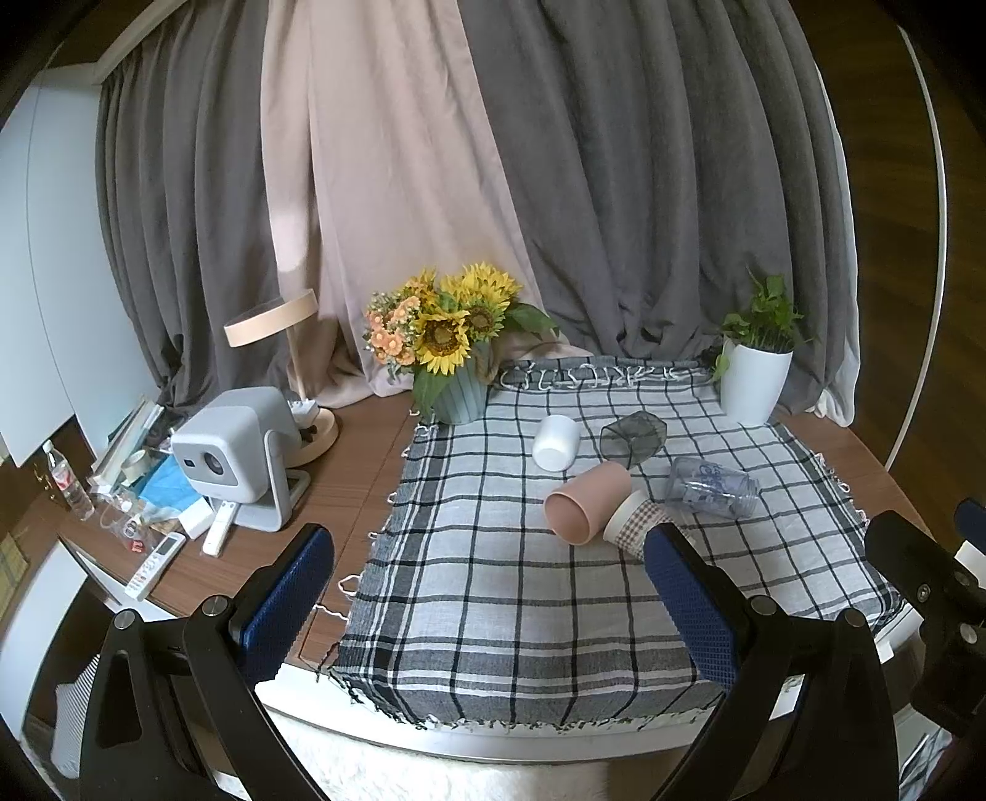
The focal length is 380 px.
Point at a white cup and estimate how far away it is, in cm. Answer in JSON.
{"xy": [556, 440], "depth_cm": 52.9}
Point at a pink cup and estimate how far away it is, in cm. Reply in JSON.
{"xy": [583, 504], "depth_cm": 39.8}
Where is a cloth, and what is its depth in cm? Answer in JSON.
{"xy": [477, 615], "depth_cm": 36.2}
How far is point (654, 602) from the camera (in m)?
0.344
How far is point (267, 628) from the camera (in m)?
0.067
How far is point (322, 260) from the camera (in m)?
0.706
